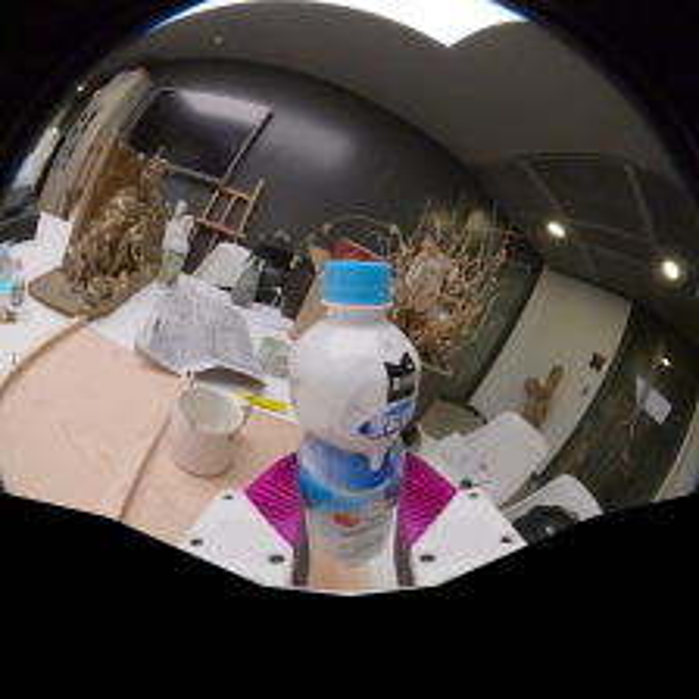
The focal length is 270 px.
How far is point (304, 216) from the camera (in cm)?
221.7
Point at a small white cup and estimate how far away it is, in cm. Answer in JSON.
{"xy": [204, 422], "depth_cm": 32.6}
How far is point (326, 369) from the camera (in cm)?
9.1
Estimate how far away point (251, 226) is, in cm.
213.0
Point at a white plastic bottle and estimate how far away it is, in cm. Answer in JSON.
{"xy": [354, 376], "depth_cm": 8.9}
